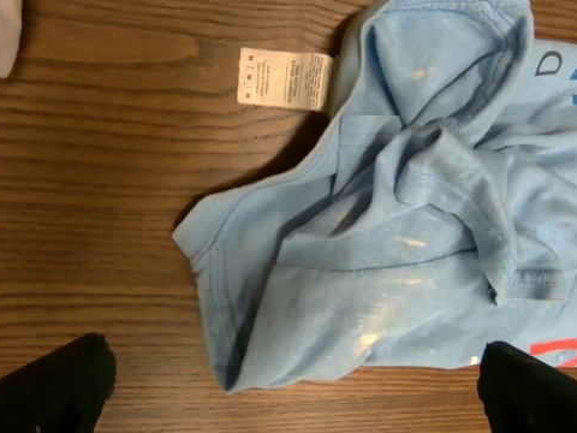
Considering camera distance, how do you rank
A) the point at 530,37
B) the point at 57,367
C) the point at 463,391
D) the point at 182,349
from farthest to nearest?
the point at 463,391
the point at 182,349
the point at 530,37
the point at 57,367

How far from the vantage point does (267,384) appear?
0.200 metres

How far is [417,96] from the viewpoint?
185 mm

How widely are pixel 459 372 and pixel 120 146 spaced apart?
0.772 ft

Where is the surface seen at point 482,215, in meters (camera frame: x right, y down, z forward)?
(0.090, 0.000, 0.179)

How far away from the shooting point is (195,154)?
193 millimetres

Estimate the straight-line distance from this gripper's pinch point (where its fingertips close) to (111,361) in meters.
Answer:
0.046

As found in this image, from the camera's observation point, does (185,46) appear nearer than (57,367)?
No

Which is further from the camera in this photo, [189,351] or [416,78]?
[189,351]

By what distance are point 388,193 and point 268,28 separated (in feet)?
0.320

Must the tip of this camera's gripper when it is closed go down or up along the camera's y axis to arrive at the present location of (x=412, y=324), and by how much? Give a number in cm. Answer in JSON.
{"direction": "down", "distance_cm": 2.4}

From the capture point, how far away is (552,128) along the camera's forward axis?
20.7cm

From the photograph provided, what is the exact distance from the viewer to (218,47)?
0.186 m

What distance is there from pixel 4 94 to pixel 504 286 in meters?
0.247

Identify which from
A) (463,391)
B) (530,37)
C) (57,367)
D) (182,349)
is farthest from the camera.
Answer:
(463,391)

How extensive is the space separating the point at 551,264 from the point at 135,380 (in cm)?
22.3

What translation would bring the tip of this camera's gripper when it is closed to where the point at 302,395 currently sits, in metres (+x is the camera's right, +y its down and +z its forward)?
(0.007, 0.070, 0.131)

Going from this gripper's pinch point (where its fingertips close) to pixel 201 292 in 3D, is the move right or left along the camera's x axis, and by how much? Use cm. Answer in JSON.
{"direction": "left", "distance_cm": 4.5}

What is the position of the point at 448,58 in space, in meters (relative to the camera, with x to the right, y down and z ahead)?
(0.077, -0.075, 0.184)

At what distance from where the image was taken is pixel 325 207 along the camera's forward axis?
0.655ft

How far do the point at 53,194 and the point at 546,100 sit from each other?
26.2 cm

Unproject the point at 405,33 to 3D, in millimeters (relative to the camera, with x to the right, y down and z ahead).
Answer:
(54, -85, 178)

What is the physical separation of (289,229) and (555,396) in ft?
0.470

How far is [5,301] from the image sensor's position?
19.2 cm

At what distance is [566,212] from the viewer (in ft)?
0.653

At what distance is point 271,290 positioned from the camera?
194mm

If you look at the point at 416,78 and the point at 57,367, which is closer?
the point at 57,367
